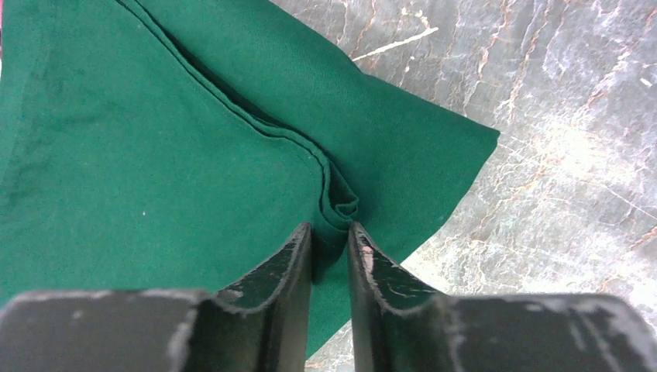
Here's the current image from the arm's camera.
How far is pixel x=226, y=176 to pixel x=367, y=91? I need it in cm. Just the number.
11.0
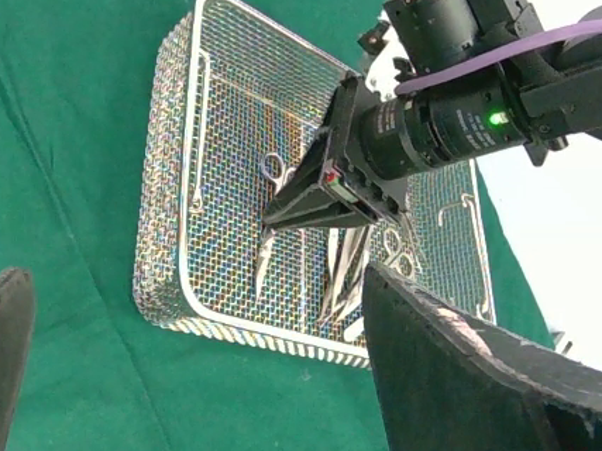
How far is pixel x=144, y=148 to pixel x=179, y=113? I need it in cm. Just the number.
5.1
